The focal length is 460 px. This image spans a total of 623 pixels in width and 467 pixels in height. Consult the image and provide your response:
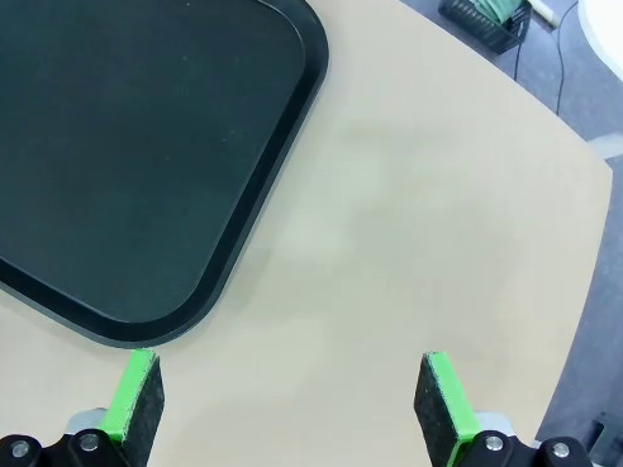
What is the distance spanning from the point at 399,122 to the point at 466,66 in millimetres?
89

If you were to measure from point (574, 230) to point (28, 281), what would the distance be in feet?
1.399

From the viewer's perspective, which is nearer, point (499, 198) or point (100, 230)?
point (100, 230)

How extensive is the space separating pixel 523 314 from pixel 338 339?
0.159m

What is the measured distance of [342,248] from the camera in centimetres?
30.1

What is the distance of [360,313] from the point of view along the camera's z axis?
0.300 meters

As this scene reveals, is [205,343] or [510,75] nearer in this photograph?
[205,343]

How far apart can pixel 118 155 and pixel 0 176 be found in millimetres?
82

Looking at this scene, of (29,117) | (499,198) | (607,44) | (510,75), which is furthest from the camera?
(510,75)

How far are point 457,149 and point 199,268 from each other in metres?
0.209

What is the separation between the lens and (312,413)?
0.284m

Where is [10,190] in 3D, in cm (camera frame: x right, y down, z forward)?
(-19.0, -2.7, 24.4)

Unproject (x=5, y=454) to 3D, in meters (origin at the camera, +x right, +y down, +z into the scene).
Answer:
(-0.064, 0.047, 0.072)

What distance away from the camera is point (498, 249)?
13.15 inches

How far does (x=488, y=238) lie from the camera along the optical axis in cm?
33.3

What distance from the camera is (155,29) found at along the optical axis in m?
0.278

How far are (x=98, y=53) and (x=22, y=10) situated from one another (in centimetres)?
7.7

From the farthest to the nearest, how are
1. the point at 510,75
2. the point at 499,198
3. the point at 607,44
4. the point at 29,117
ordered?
1. the point at 510,75
2. the point at 607,44
3. the point at 499,198
4. the point at 29,117

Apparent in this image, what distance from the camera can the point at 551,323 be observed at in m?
0.343

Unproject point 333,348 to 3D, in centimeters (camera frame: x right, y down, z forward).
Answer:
(1.5, 7.6, 29.2)

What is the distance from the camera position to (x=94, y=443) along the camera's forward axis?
83 mm

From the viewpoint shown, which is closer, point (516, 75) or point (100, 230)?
point (100, 230)

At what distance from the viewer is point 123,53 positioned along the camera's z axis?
271 mm
